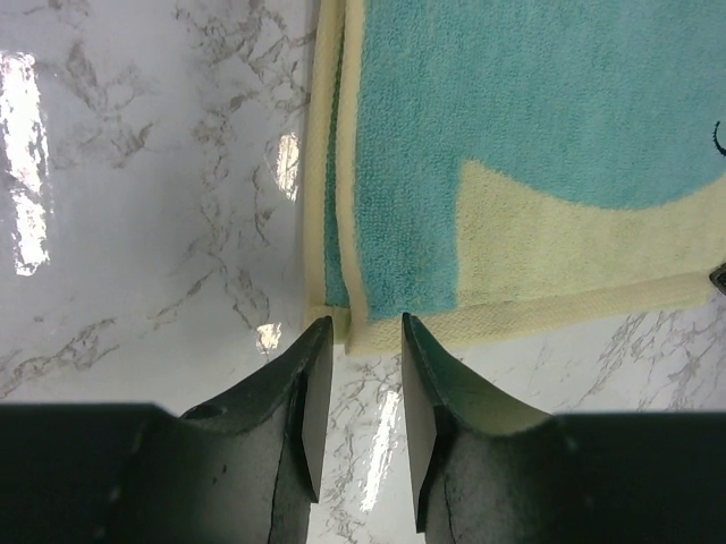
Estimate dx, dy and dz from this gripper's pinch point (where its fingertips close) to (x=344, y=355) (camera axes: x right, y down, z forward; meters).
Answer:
(-0.008, 0.013, 0.022)

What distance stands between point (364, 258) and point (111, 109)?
0.083 meters

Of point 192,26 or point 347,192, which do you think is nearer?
point 192,26

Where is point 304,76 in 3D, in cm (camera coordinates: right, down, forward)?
(-1.9, -5.7, 12.7)

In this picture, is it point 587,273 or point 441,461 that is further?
point 587,273

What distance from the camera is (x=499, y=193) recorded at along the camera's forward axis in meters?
0.167

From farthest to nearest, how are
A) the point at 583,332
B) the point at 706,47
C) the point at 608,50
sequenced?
the point at 583,332 → the point at 706,47 → the point at 608,50

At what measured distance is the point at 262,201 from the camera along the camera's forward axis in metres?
0.135

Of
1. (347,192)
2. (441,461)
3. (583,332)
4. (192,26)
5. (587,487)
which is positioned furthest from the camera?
(583,332)

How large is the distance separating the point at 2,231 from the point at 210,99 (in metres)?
0.062

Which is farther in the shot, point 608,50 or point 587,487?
point 608,50

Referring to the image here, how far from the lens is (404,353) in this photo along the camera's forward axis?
133 millimetres

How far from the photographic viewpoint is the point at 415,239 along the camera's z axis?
0.515ft

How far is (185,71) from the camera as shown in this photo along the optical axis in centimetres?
11.4

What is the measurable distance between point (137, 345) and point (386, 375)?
0.094 m

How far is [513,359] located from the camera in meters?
0.215

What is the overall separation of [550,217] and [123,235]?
0.156 meters

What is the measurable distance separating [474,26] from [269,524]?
14.8cm

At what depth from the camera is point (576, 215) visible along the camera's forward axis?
18.9 cm

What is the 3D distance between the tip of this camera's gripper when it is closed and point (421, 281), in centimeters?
2.9

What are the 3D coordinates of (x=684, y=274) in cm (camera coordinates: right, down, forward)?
(17.3, 0.1, 24.2)

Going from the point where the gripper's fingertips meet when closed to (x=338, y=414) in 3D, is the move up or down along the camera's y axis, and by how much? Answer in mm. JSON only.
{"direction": "down", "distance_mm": 39}

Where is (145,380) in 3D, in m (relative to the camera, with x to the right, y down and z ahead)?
(-0.072, 0.034, 0.142)

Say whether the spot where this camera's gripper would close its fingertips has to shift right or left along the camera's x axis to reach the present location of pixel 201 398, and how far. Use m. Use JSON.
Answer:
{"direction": "left", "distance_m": 0.056}

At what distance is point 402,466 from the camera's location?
8.29 inches

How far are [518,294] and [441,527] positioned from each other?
13.2 centimetres

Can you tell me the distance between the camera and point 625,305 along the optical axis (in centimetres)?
23.2
